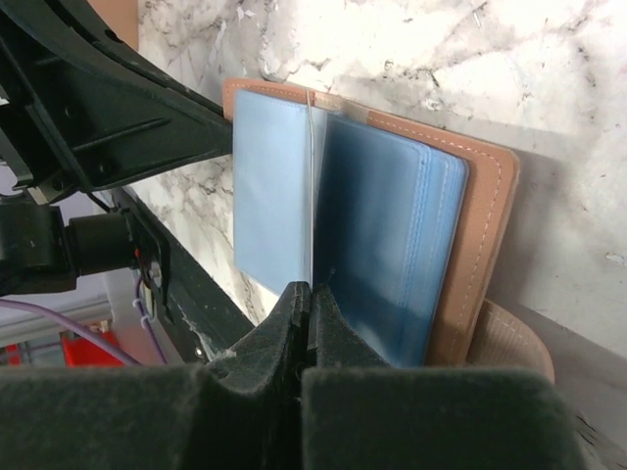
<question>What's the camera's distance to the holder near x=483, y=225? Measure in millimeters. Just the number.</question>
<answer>111</answer>
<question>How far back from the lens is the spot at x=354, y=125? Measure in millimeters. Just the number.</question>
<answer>146</answer>
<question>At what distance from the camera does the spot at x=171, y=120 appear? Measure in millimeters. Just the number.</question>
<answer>206</answer>
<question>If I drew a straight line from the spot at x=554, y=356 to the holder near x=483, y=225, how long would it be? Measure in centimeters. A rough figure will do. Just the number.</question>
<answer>4</answer>
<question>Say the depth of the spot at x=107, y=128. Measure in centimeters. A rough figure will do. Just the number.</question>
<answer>20</answer>
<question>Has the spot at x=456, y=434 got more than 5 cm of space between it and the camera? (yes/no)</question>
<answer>no</answer>
